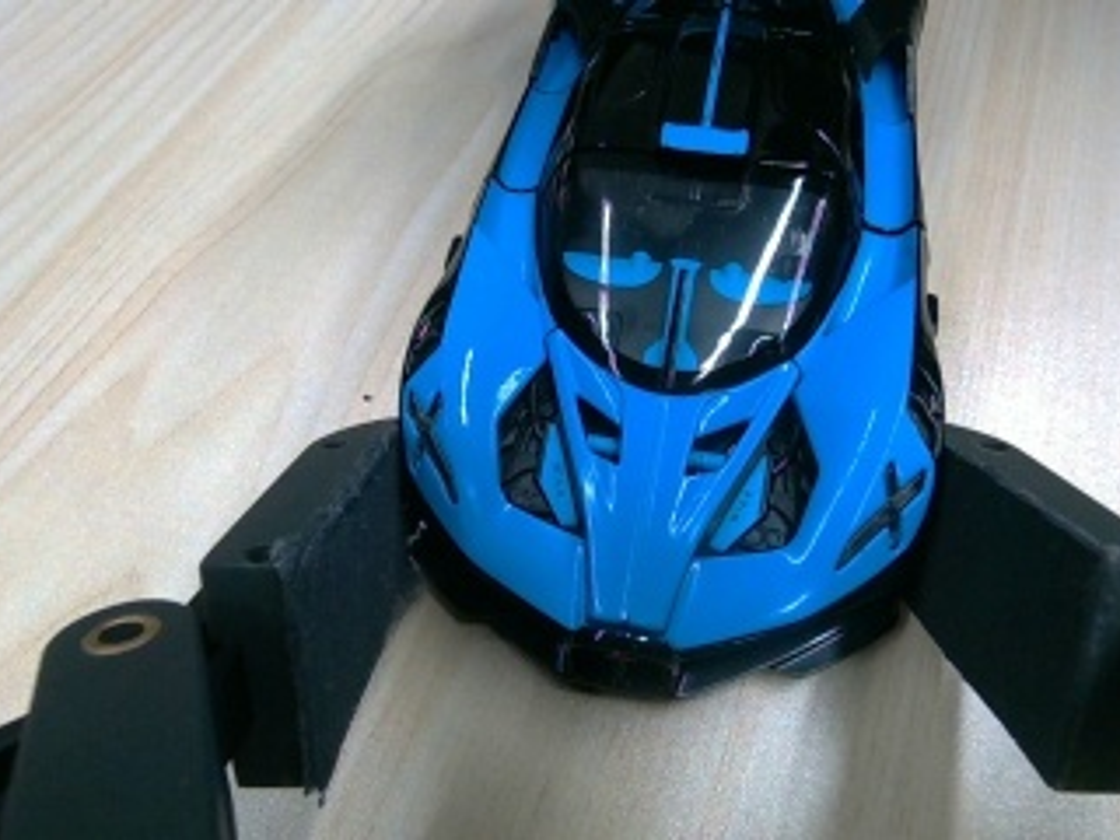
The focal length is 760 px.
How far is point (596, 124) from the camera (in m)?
0.10
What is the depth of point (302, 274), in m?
0.14
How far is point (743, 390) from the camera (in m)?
0.08
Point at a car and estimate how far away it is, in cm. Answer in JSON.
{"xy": [673, 393], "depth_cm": 8.4}
